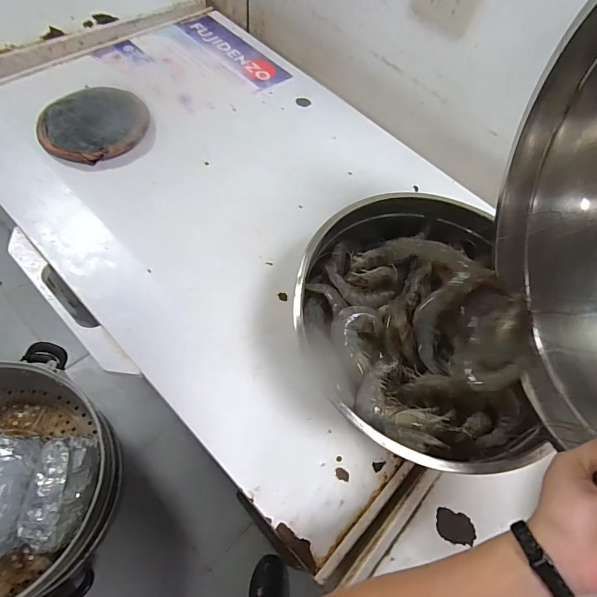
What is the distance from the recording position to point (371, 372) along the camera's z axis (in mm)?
421

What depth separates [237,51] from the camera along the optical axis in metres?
0.891

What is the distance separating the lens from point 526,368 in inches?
15.06

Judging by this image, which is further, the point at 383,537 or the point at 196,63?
the point at 196,63

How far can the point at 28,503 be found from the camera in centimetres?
87.7

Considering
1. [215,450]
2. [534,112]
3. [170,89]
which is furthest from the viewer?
[170,89]

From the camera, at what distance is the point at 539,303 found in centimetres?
42.1

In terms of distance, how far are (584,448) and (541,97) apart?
307mm

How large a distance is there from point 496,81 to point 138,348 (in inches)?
29.98

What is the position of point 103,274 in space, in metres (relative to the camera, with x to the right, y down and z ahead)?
(-0.288, -0.035, 0.566)

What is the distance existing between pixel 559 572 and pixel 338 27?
1.005 m

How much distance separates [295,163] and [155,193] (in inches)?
10.10

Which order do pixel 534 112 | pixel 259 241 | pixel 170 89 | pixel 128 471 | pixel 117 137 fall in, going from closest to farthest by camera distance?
pixel 534 112
pixel 259 241
pixel 117 137
pixel 170 89
pixel 128 471

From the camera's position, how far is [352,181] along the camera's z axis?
71.6 centimetres

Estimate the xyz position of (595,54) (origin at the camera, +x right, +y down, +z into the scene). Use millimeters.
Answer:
(246, -202, 318)

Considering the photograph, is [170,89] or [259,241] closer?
[259,241]

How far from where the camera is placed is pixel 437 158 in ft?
2.790

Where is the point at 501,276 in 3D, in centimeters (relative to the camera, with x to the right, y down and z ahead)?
(23.0, -2.5, 43.5)

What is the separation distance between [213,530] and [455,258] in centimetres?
110.5

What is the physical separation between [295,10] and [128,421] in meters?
1.257

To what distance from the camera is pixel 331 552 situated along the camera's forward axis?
430 mm

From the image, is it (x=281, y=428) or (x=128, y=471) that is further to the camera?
(x=128, y=471)

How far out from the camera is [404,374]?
0.421 metres
